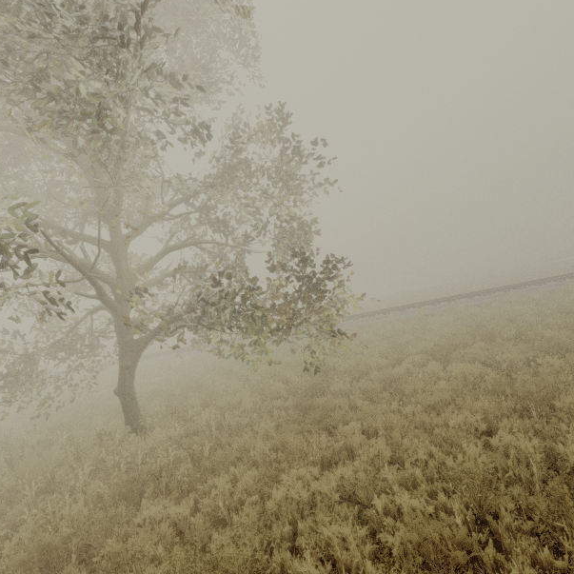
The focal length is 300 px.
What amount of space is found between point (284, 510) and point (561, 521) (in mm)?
3186

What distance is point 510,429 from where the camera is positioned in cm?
510

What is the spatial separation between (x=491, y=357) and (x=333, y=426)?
529cm

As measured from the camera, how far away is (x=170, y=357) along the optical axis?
23.8 m

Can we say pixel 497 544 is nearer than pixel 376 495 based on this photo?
Yes

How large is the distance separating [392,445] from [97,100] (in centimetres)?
691

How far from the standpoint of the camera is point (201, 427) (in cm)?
812

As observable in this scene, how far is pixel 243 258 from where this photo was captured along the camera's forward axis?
11305mm

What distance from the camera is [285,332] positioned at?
7.42 meters

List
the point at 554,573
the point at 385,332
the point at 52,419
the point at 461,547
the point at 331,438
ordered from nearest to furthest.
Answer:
the point at 554,573 < the point at 461,547 < the point at 331,438 < the point at 52,419 < the point at 385,332

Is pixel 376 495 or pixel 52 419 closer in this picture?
pixel 376 495

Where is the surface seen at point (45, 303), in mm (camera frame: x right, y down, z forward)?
(-3725, 252, 4770)

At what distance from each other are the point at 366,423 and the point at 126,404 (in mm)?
6576

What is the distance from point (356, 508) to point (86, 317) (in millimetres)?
10389

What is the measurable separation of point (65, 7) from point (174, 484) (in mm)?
6946

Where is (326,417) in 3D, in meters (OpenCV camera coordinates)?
(0.86, 2.87, 6.70)

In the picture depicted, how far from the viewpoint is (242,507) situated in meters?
4.41

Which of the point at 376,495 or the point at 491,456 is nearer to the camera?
the point at 376,495

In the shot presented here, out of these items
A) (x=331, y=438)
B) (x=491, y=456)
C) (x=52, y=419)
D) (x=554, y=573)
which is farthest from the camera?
(x=52, y=419)

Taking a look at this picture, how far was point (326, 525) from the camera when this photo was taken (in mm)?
3783

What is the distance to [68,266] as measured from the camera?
1324 cm

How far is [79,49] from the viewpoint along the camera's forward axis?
155 inches
